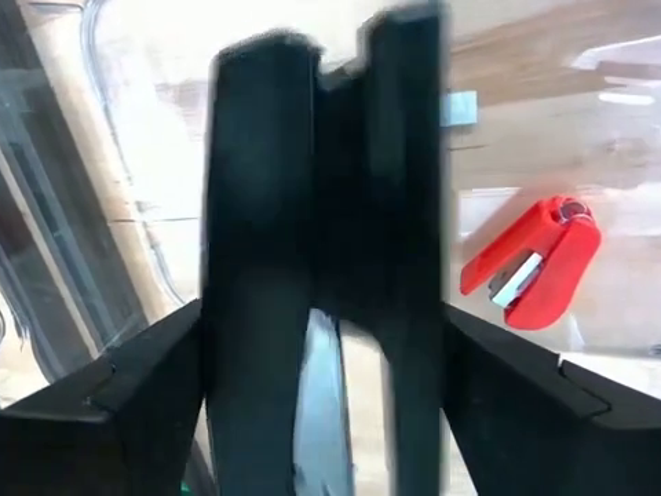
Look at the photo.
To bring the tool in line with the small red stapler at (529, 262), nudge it right.
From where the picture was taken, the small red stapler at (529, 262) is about 13 centimeters away.
